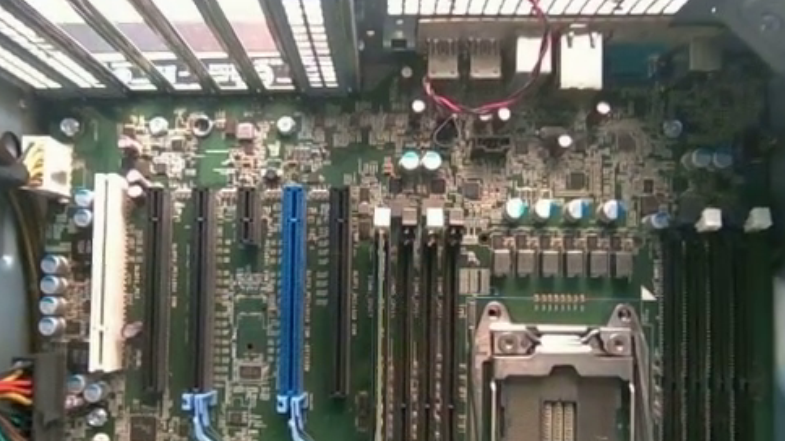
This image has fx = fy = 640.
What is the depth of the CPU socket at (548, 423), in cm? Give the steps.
Real size ≈ 7.8 cm
Endpoints: (469, 421), (650, 426)
Size in the image = √((650 - 469)² + (426 - 421)²) = 181 px
Depth = focal length · real size / size in the image = 640 · 7.8 / 181 = 27.6 cm
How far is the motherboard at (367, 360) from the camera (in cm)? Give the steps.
Real size ≈ 30.9 cm
Endpoints: (68, 365), (768, 354)
Size in the image = √((768 - 68)² + (365 - 354)²) = 700 px
Depth = focal length · real size / size in the image = 640 · 30.9 / 700 = 28.3 cm
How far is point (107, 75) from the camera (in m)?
0.269
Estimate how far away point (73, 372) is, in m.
0.286
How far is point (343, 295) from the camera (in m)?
0.281
